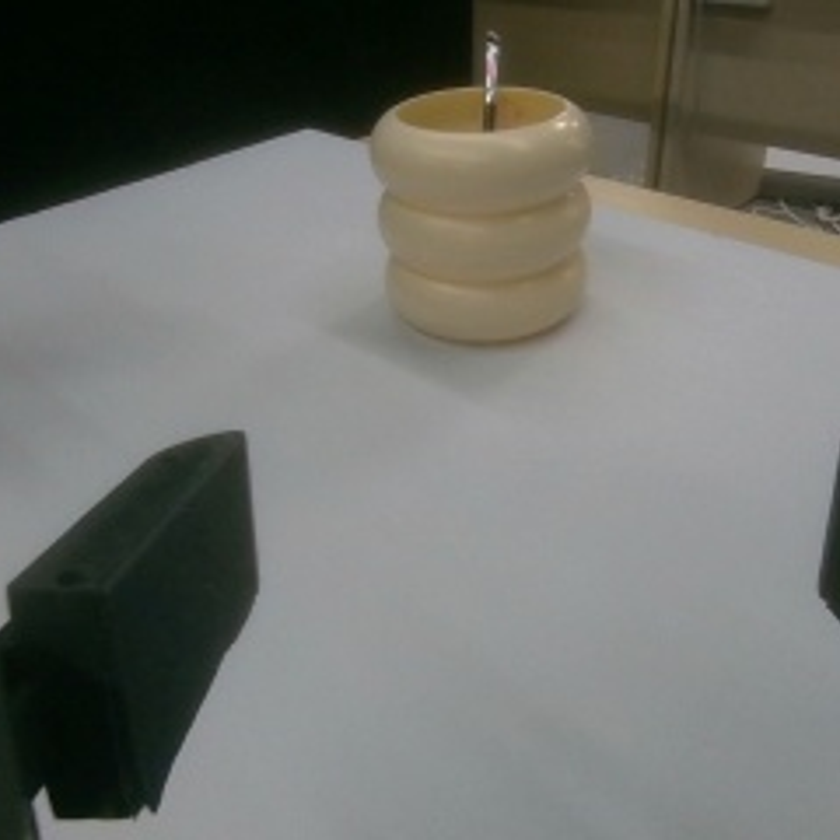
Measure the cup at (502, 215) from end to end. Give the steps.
True size ~ 9.8 cm
Endpoints: (379, 215), (589, 215)
Apparent size = 589 - 379 = 210 px
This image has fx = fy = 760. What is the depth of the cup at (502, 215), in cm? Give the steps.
Distance = focal length * true size / apparent size = 760 * 9.8 / 210 = 35.5 cm
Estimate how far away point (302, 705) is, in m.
0.220
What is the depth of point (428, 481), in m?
0.296
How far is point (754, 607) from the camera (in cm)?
24.3
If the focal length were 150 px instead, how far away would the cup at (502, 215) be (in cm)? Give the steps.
Distance = focal length * true size / apparent size = 150 * 9.8 / 210 = 7.0 cm
